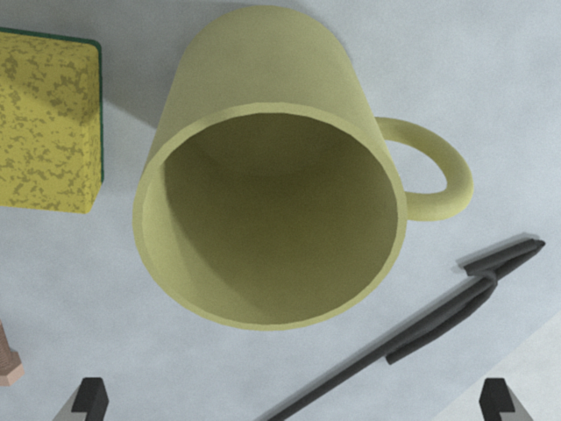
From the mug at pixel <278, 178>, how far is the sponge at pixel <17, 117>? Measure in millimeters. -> About 119 mm apart.
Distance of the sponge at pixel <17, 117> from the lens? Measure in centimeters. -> The camera is 24 cm from the sponge at pixel <17, 117>.
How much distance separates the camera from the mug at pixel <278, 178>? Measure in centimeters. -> I'd say 29 cm.
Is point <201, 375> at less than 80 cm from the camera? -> Yes
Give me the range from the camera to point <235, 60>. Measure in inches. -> That's 8 in.
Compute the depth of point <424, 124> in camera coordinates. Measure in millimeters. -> I'd say 285 mm.
